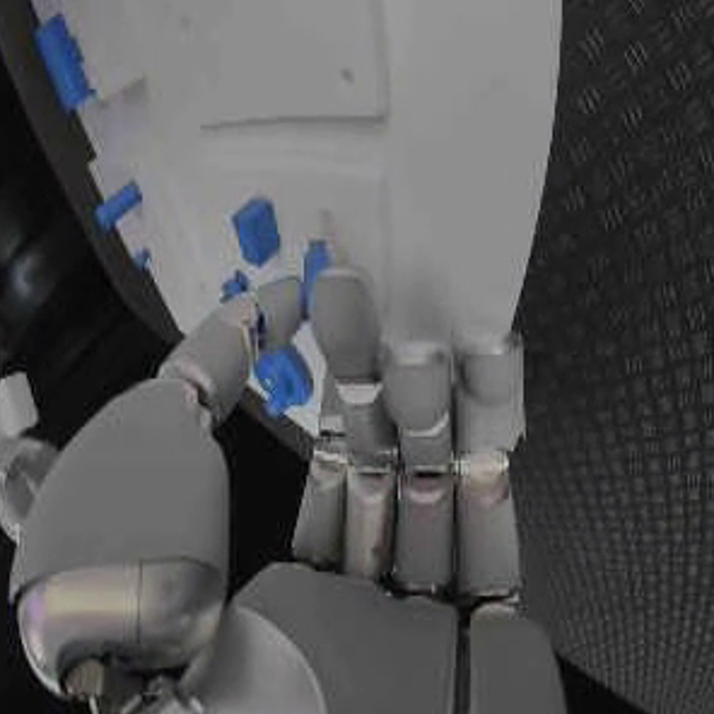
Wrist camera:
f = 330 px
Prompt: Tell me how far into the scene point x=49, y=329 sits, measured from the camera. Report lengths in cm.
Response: ~48.0 centimetres.

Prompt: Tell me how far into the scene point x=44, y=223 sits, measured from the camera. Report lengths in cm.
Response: ~40.4 centimetres.

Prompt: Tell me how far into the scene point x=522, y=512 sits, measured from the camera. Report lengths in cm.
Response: ~17.8 centimetres.

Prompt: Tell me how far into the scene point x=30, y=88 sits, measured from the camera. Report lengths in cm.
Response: ~24.6 centimetres.

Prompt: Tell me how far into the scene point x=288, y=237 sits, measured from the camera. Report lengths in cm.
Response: ~14.7 centimetres.

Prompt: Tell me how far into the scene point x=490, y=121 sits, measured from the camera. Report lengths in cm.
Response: ~8.5 centimetres.

